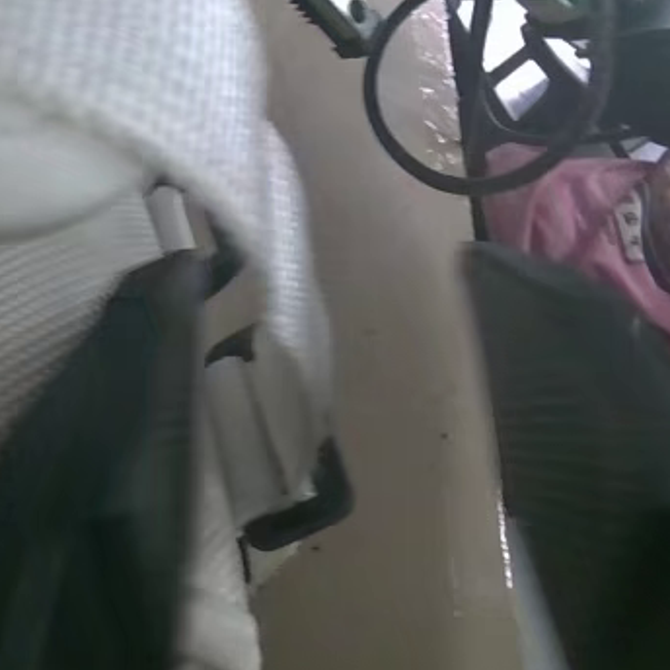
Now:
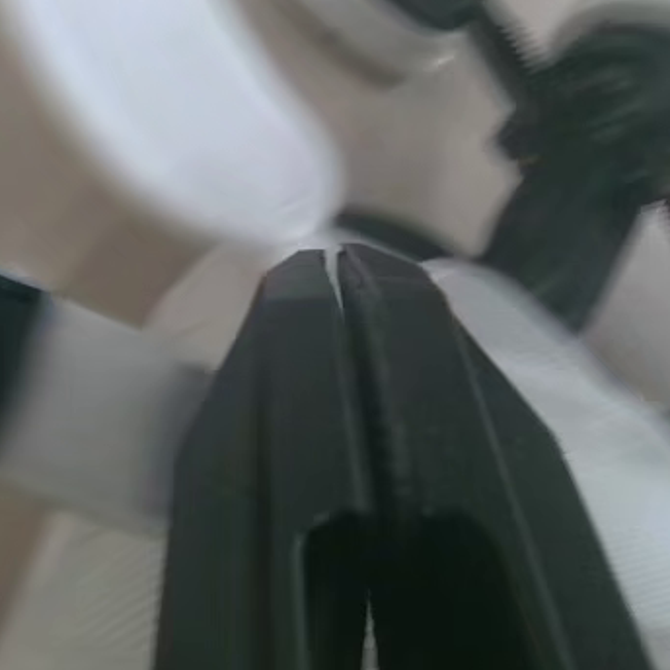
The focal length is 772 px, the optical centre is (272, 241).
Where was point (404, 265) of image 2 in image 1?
on the gripper
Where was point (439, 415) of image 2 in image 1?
on the gripper
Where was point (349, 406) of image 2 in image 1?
on the gripper
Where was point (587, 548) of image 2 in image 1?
on the gripper
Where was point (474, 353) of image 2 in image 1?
on the gripper
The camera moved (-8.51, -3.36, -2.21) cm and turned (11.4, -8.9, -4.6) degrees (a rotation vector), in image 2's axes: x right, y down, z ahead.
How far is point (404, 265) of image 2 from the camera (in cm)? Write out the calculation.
Match in image 1: it moves with the camera, so can't triangulate
Estimated depth ≈ 8.3 cm
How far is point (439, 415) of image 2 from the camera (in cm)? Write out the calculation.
Match in image 1: it moves with the camera, so can't triangulate
Estimated depth ≈ 6.1 cm
